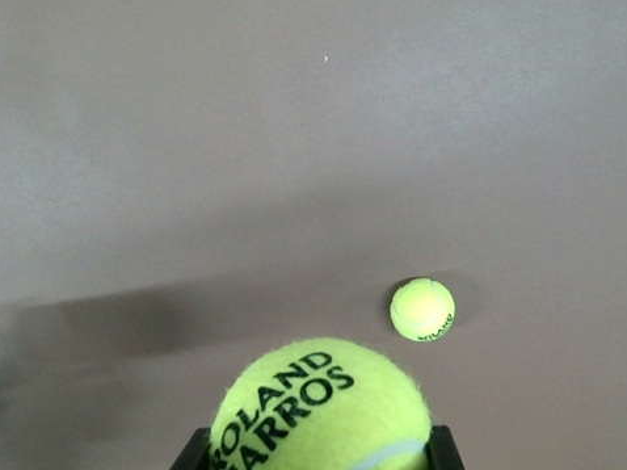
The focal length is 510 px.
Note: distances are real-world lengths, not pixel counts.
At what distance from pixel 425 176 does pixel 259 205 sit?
18.4 centimetres

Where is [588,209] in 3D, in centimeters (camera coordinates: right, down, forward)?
(29.4, -2.8, 52.0)

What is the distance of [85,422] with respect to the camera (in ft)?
2.139

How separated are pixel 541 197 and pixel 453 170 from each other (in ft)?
0.324

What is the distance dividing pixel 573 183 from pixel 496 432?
0.305 metres

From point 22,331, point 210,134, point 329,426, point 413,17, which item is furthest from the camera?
point 22,331

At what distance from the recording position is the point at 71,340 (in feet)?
2.071

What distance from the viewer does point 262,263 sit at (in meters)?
0.581

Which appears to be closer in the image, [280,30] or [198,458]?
[198,458]

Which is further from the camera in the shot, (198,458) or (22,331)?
(22,331)

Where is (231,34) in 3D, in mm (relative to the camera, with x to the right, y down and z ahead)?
(-83, -205, 540)

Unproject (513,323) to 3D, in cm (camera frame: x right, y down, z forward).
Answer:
(22.7, 10.0, 55.5)

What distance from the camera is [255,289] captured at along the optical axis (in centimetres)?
58.8

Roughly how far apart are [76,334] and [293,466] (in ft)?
1.934

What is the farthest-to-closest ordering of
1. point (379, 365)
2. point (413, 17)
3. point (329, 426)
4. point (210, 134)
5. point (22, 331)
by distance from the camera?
point (22, 331) → point (210, 134) → point (413, 17) → point (379, 365) → point (329, 426)

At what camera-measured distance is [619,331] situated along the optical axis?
1.769 feet

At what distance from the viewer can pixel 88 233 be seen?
0.601 meters

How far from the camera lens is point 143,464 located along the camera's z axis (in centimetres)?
65.4

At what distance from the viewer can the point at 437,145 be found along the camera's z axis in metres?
0.531

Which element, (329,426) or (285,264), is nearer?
(329,426)

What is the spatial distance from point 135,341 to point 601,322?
0.543 meters

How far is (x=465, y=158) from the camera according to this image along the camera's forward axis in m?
0.529

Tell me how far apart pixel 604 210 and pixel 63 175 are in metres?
0.593
